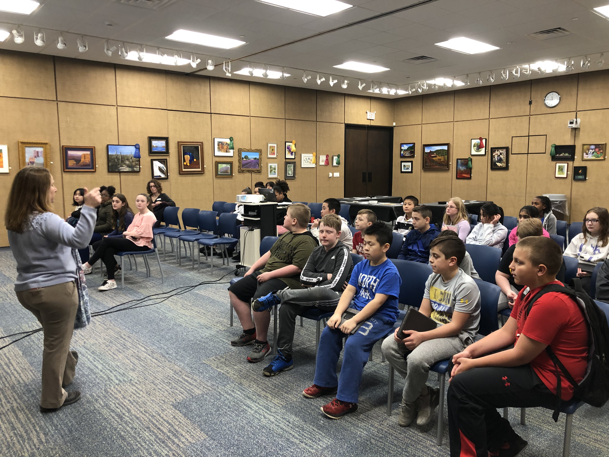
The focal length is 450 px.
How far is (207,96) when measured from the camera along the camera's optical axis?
424 inches

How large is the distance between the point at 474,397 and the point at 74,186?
9109mm

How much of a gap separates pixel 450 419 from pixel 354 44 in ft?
24.9

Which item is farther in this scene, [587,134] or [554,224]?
[587,134]

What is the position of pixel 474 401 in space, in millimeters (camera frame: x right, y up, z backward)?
(792, -805, -2072)

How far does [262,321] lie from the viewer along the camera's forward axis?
3.69 meters

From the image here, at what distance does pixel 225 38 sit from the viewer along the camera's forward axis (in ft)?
26.1

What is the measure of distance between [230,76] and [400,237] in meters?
7.71

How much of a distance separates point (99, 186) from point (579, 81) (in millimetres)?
11218

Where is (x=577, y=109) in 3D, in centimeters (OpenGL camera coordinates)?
(655, 285, -1069)

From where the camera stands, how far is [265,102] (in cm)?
1177

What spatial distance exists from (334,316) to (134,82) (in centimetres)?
864

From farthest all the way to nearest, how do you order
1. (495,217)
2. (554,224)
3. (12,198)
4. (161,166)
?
(161,166)
(554,224)
(495,217)
(12,198)

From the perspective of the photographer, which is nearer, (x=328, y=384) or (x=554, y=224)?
(x=328, y=384)

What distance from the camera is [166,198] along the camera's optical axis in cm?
888

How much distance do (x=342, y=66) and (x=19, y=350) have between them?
851 cm

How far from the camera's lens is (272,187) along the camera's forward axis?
379 inches

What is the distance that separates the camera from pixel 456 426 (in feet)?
6.95

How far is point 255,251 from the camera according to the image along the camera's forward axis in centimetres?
644

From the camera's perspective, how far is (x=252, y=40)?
795 centimetres

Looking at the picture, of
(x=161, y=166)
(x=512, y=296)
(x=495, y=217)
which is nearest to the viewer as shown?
(x=512, y=296)

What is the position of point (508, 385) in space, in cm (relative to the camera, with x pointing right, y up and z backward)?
(94, -72, -205)

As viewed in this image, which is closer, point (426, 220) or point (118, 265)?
point (426, 220)
